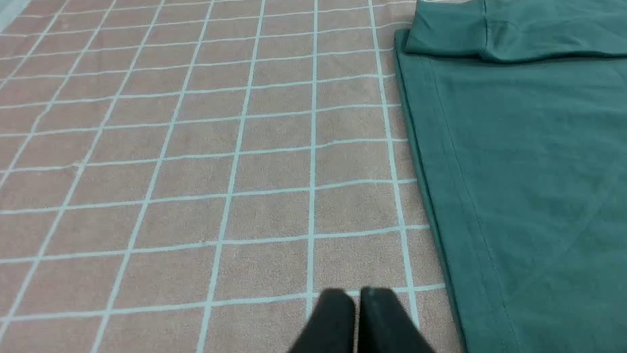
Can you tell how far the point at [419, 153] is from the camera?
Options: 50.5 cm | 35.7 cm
35.7 cm

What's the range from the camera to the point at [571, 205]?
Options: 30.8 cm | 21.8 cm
30.8 cm

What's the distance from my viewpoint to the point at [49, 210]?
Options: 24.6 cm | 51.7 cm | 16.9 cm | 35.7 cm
35.7 cm

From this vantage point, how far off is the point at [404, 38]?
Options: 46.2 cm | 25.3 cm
46.2 cm

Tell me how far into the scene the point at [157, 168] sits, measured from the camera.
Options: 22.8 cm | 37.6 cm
37.6 cm

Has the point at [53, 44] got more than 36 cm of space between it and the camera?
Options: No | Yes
Yes

